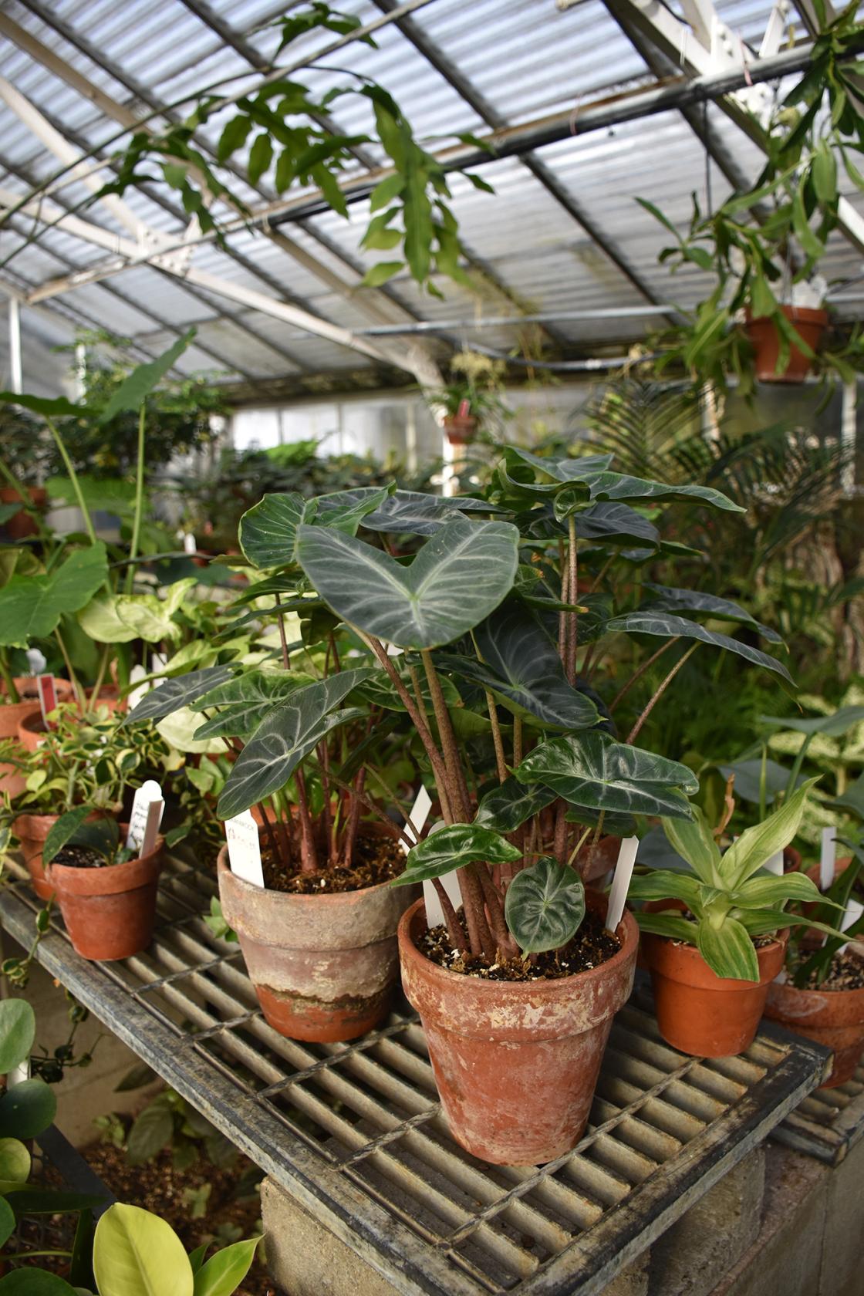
estimated 3D distance, the pot rim at [521, 987] to the point at [98, 894]: 454 mm.
farther from camera (the point at [99, 891] vs the weathered terracotta pot at [516, 1044]): The point at [99, 891].
depth to the small potted plant at [720, 928]: 987 mm.
estimated depth of the point at [98, 894]: 1164 mm.
